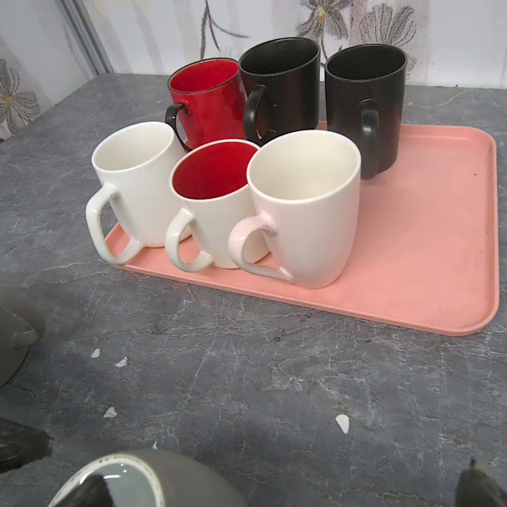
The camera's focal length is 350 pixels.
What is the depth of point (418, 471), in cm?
21.9
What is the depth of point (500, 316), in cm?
27.2
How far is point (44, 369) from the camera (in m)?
0.306
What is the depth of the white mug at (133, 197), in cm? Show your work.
Physical size ≈ 13.0 cm
Opposite edges: (129, 260), (138, 124)
Apparent size = sqrt((138 - 129)^2 + (260 - 124)^2) = 136 px
Depth = focal length * physical size / apparent size = 350 * 13.0 / 136 = 33.5 cm
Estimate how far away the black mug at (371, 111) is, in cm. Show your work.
Physical size ≈ 7.5 cm
Opposite edges: (326, 107), (401, 114)
Apparent size = sqrt((401 - 326)^2 + (114 - 107)^2) = 75 px
Depth = focal length * physical size / apparent size = 350 * 7.5 / 75 = 35.0 cm
